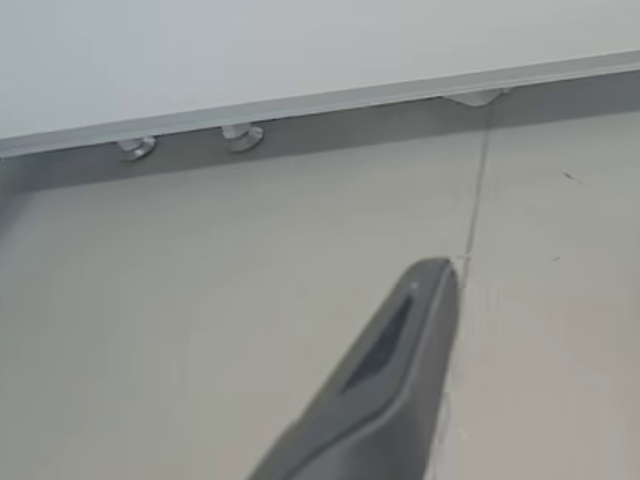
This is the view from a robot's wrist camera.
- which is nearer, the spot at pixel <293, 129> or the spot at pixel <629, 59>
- The spot at pixel <629, 59>.
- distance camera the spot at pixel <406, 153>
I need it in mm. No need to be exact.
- 748 mm.
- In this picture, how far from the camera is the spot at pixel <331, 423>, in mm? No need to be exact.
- 85 mm.
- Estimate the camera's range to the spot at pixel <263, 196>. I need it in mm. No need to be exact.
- 779 mm.
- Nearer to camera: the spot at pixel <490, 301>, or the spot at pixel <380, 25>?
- The spot at pixel <490, 301>.
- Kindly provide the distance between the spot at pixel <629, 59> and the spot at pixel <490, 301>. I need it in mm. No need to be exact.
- 261 mm.
